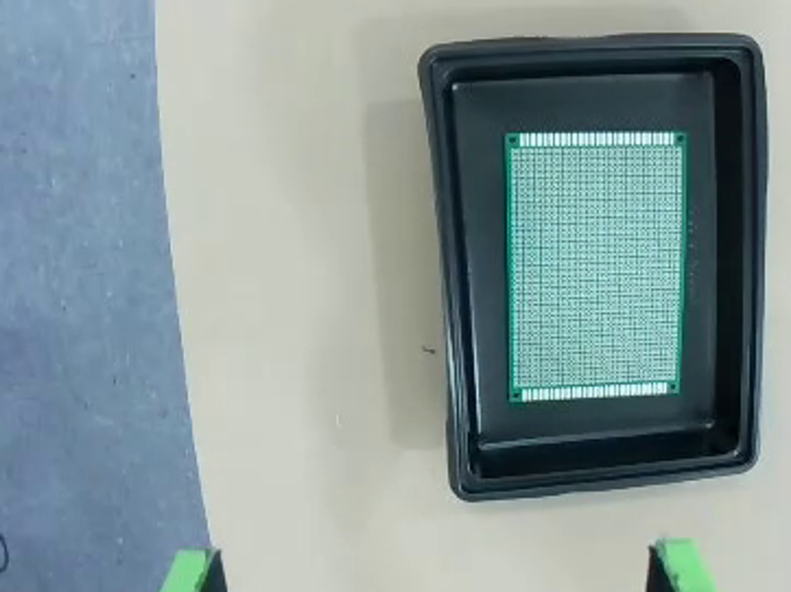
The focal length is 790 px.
How wide must the gripper open to fit around the BCB? Report lengths in meters. Tell me briefly.
Answer:
Somewhere near 0.079 m.
Distance of the BCB from the lens? Report lengths in meters. Tell me briefly.
Answer:
Looks like 0.338 m.
What's the real length of the BCB, longest dimension? Report lengths in meters. Tell me briefly.
Answer:
It measures roughly 0.118 m.
